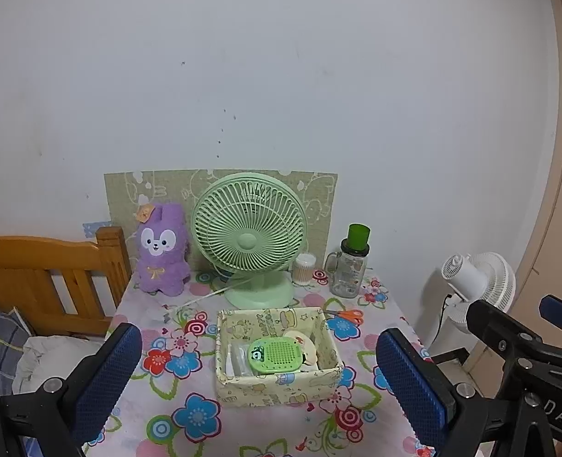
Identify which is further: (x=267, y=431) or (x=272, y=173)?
(x=272, y=173)

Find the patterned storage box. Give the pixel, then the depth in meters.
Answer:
[277,388], 0.380 meters

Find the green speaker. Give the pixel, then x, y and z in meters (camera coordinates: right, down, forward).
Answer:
(277, 355), at (-0.003, 0.211, 0.437)

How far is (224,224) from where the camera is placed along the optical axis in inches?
19.33

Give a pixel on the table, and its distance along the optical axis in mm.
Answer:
(208, 452), 319 mm

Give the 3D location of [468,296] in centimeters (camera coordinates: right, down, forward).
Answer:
(62.2, 20.8, 76.2)

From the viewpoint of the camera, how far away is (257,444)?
344 millimetres

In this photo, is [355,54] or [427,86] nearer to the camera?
[355,54]

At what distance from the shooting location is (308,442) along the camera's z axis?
355mm

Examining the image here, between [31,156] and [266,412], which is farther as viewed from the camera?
[31,156]

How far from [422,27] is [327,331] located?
0.801 m

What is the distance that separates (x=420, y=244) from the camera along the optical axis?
2.855ft

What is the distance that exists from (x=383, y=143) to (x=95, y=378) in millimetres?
764

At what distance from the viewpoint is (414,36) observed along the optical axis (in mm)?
568

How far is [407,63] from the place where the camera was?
0.605 metres

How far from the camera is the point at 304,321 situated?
0.525 metres

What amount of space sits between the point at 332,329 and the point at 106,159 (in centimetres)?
67.5

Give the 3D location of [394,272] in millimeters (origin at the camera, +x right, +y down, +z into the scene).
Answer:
(388, 143, 900)

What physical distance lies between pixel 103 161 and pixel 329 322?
671 mm

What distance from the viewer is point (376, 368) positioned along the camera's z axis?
500 mm
